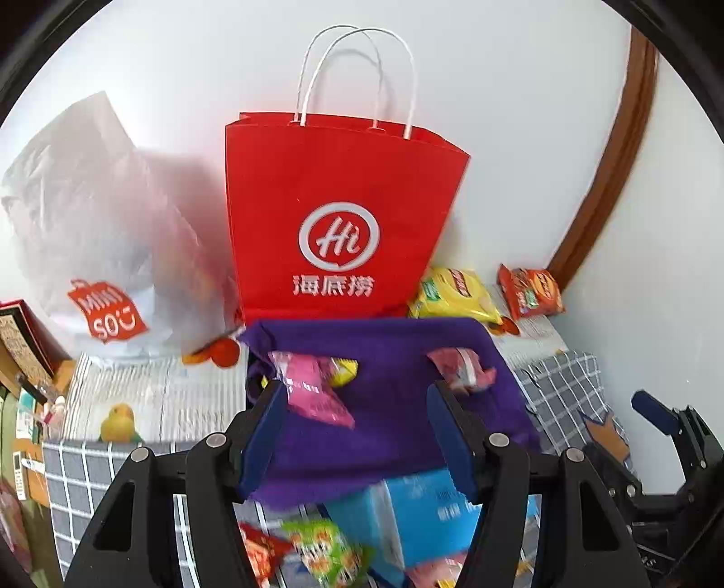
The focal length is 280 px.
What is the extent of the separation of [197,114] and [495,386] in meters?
0.507

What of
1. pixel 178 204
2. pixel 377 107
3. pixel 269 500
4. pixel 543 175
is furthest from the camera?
pixel 543 175

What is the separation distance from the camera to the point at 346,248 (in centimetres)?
29.3

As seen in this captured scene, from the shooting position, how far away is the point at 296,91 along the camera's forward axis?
230 millimetres

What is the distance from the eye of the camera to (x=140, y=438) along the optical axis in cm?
22.2

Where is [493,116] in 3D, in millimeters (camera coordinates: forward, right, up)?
(290, 198, 287)

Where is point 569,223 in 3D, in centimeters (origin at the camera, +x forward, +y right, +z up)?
(48.7, 50.2, 21.4)

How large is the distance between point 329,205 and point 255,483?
0.785 feet

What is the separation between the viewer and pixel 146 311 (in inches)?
8.92

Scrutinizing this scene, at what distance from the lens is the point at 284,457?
251 millimetres

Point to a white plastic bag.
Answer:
(104, 235)

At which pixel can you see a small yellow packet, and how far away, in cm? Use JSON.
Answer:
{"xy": [343, 370], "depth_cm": 30.3}

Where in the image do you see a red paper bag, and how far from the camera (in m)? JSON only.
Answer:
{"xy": [340, 217], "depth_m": 0.264}

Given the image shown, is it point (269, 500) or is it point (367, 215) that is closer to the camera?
point (269, 500)

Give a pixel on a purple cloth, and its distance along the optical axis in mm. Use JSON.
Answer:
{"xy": [388, 362], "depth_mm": 364}

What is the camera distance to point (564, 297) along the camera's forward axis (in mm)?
572

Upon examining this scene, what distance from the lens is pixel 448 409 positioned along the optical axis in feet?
0.299

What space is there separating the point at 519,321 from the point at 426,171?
39.7cm

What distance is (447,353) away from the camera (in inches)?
13.61

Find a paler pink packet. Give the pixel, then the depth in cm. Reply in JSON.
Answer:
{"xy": [459, 369], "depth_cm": 31.4}

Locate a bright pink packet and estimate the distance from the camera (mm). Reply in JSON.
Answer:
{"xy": [312, 393], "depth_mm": 254}

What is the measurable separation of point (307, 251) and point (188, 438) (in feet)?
0.806

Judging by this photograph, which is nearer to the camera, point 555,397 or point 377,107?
point 377,107
